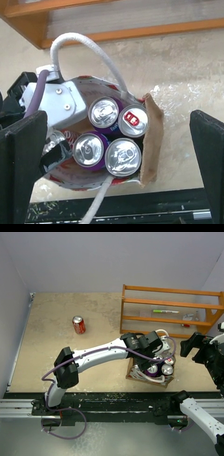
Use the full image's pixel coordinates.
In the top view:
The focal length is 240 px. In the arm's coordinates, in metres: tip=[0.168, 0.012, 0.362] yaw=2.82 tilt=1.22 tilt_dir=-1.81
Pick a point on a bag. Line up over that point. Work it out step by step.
Bag: pixel (152, 135)
Spot straight below the gripper: (154, 148)
Offset right in the picture ≈ 0.000 m
Offset up in the picture ≈ 0.017 m
Picture right, in the arm's axes = (cos(yaw), sin(yaw)) = (cos(2.82), sin(2.82)) = (-0.949, 0.316)
Picture up, in the arm's axes = (-sin(yaw), cos(yaw)) = (-0.316, -0.949)
Move = offset right × picture right + offset up × picture up = 0.000 × (-0.949, 0.316) + 0.017 × (-0.316, -0.949) = (-0.005, -0.016) m
Goal = tip + move = (0.168, 0.012) + (-0.005, -0.016) = (0.163, -0.004) m
Distance to move = √((-0.005)² + (-0.016)²) = 0.017 m
Lined up to begin with (within 0.02 m)? 0.017 < 0.02, so yes
